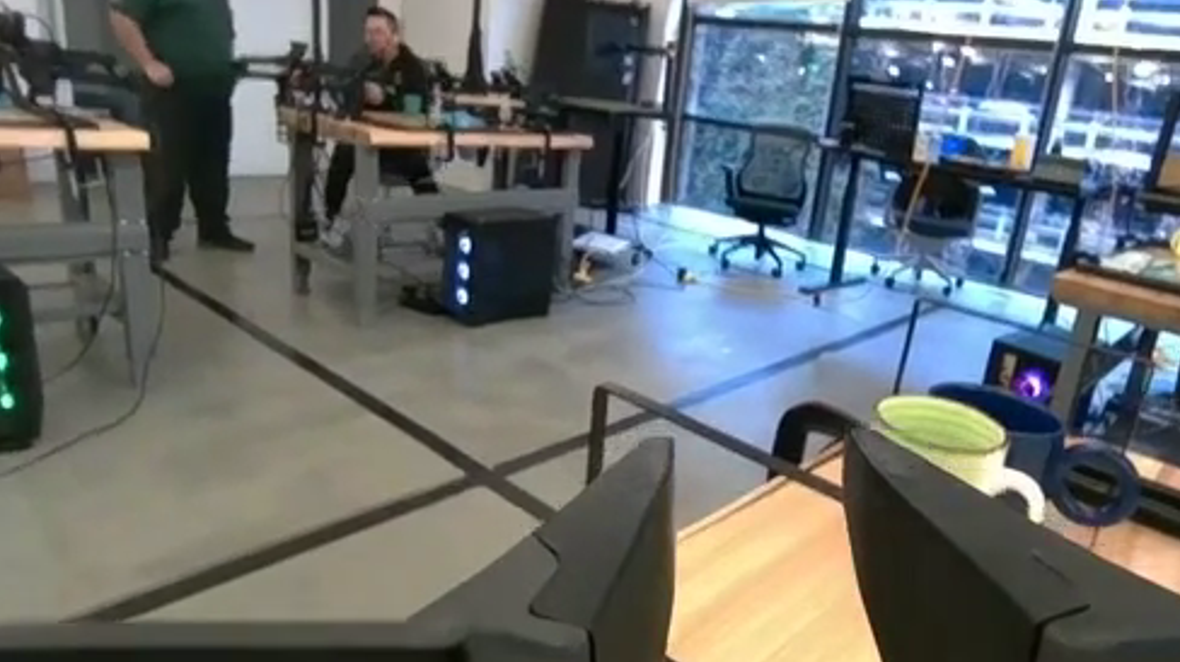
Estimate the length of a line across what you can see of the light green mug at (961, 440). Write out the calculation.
True size ≈ 11.2 cm
Edges: (884, 398), (1039, 484)
Size in pixels = sqrt((1039 - 884)^2 + (484 - 398)^2) = 177 px
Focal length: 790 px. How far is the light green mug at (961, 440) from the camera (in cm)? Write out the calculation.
Depth = focal length * true size / size in pixels = 790 * 11.2 / 177 = 50.0 cm
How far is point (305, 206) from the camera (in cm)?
356.7
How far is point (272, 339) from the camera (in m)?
3.055
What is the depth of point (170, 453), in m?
2.166
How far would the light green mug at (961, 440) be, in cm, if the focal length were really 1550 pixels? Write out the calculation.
Depth = focal length * true size / size in pixels = 1550 * 11.2 / 177 = 98.1 cm
